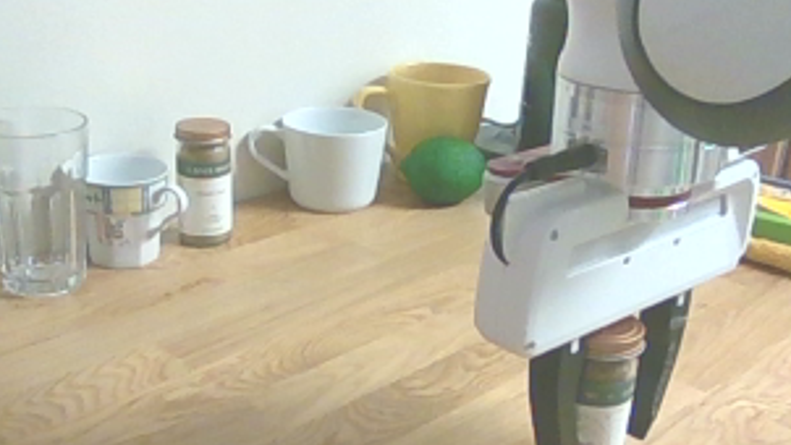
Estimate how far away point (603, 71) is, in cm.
48.5
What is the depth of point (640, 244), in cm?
53.1
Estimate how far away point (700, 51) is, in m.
0.360
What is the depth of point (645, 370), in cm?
61.4
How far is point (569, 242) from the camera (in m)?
0.491
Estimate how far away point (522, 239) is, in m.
0.481
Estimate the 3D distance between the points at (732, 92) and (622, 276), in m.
0.179
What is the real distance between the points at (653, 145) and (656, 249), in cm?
7.5
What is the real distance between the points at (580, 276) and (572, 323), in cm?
2.5
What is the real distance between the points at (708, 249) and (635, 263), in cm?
6.9
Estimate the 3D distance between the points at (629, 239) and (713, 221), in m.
0.074
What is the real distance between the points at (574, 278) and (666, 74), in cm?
14.8
